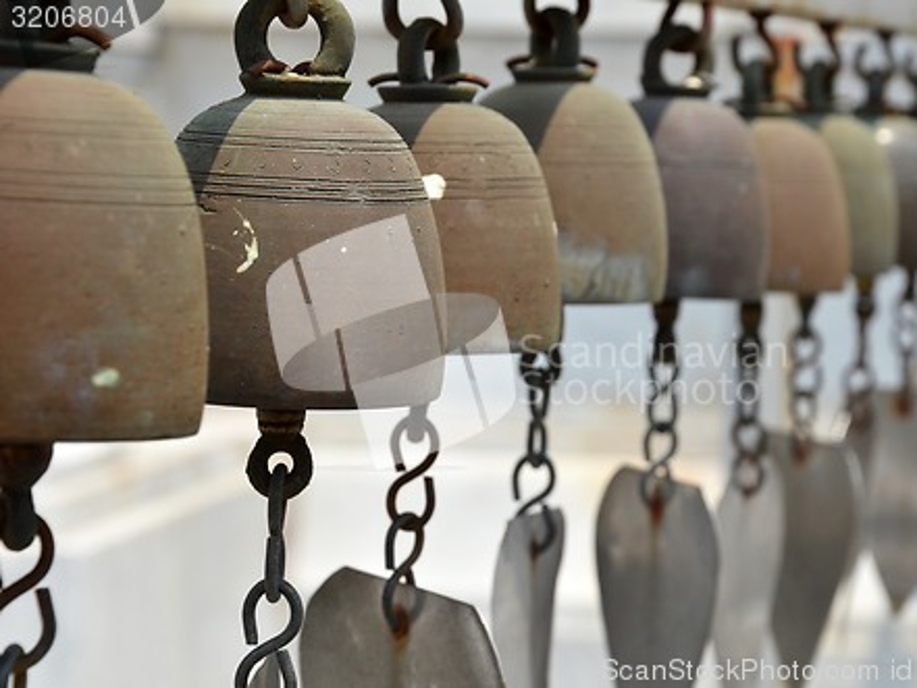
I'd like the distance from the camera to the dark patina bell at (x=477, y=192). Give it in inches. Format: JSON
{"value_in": 61}
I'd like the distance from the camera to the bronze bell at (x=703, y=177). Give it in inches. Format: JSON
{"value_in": 71}
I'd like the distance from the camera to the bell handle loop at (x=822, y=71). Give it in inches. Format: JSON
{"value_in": 83}
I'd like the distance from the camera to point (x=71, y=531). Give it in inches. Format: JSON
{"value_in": 99}
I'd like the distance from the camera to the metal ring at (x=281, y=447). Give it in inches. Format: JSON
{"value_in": 56}
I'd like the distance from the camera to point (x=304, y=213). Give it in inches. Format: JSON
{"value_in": 54}
